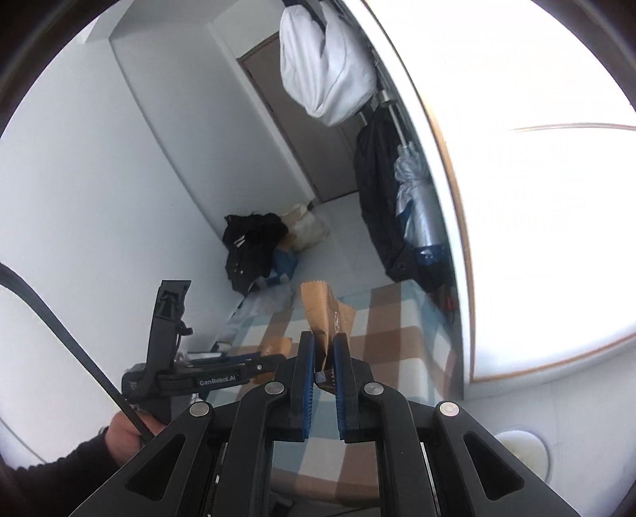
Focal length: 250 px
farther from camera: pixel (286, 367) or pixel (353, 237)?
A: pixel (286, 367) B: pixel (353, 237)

B

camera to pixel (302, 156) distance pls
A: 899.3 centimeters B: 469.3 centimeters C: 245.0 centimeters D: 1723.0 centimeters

C

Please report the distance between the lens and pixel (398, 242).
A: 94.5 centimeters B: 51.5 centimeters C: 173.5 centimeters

B

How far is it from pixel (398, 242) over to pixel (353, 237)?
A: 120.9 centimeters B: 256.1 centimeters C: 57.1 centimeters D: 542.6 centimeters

A

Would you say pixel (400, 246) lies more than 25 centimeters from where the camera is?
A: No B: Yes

B

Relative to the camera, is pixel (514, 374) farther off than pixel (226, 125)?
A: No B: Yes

A

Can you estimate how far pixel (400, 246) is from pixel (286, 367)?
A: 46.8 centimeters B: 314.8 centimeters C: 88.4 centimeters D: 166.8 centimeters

A

